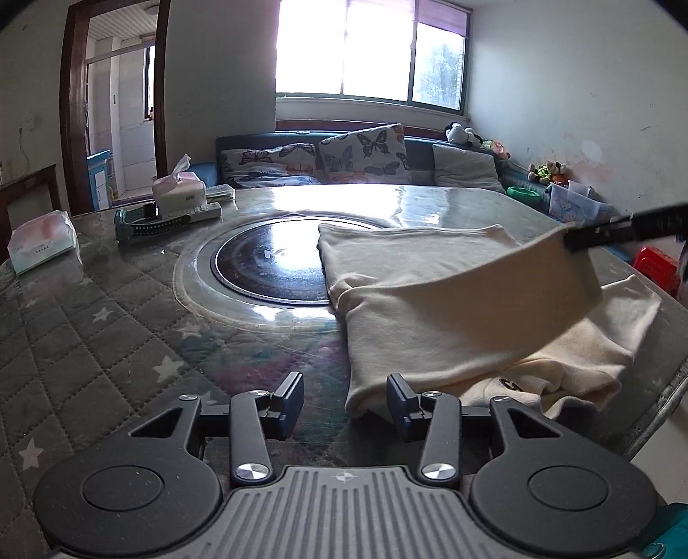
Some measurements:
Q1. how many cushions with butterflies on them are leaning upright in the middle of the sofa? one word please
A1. one

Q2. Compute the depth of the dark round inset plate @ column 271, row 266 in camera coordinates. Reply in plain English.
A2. I'd estimate 35.8 cm.

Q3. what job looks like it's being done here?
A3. it looks like a piece of clothing is being folded on the table.

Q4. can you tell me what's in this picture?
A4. a cream-colored garment is spread on a table with a quilted star pattern while a black gripper holds part of it, and there's a blue sofa with cushions under a bright window behind.

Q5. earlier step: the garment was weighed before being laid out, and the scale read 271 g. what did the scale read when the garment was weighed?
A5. it read 271 g

